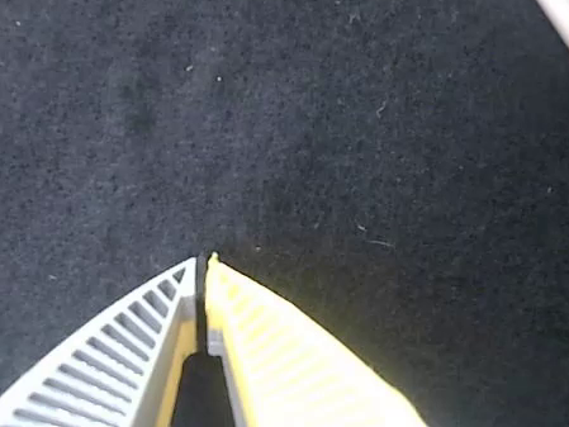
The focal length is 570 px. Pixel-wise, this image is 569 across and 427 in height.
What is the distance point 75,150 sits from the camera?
0.442ft

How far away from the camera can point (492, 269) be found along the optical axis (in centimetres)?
14.3

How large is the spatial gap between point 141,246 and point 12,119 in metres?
0.044

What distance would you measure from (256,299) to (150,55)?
0.067 meters

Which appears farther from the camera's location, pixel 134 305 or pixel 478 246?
pixel 478 246

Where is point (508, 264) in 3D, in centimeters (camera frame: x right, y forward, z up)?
(5.3, 14.4, -1.2)

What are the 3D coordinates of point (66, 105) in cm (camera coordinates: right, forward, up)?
(-5.3, 13.5, 2.6)

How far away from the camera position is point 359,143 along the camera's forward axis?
141 millimetres

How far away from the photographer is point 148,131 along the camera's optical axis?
137 mm

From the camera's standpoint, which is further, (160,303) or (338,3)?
(338,3)

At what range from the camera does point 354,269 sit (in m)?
0.140

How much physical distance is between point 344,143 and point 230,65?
0.111 ft

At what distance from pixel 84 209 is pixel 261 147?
1.78 inches

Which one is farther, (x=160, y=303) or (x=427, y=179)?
(x=427, y=179)

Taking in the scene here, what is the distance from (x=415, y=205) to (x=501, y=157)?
0.079ft

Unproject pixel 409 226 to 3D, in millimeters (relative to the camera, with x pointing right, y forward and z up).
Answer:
(30, 142, -3)

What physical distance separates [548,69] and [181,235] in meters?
0.098

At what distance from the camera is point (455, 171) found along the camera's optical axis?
14.3cm

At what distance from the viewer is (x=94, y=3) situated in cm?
13.6

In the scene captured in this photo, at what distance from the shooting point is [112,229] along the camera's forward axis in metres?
0.135

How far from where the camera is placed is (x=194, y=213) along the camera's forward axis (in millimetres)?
137
